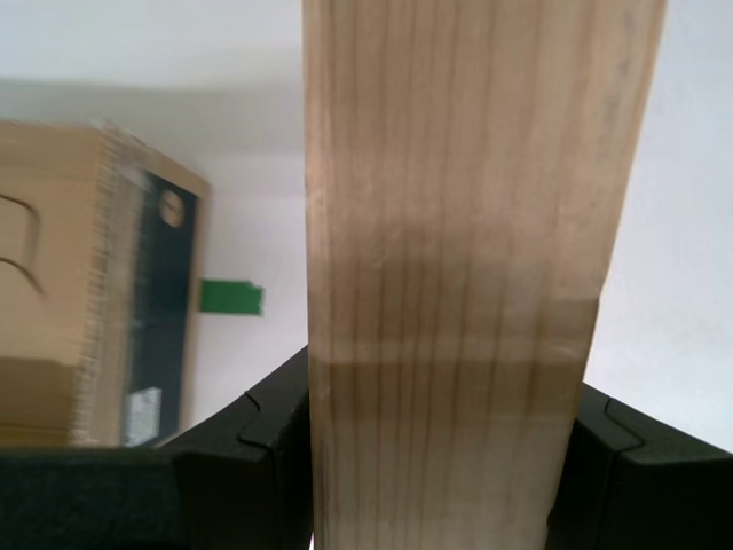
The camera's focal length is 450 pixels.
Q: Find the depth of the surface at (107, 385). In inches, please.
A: I'd estimate 8.9 inches.
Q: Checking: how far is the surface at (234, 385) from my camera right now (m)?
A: The camera is 0.334 meters from the surface at (234, 385).
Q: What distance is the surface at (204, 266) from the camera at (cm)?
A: 34.1 centimeters or so.
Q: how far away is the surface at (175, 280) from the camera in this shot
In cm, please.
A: About 29.7 centimeters.
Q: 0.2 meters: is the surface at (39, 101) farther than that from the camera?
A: Yes.
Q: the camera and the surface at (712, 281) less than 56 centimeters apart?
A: Yes.
